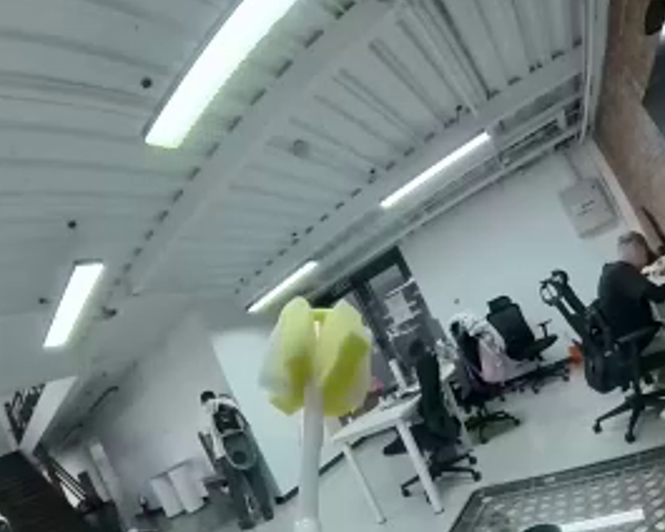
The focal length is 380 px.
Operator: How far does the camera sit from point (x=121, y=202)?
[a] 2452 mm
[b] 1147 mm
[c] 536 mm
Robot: a
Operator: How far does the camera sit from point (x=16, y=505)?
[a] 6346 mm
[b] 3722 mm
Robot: b
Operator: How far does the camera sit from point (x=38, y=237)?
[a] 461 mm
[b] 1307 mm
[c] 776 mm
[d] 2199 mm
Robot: d
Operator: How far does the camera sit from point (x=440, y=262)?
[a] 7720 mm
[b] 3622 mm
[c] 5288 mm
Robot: c
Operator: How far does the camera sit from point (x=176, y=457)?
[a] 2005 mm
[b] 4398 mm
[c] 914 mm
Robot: b
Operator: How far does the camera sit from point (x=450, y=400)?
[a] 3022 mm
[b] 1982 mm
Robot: a
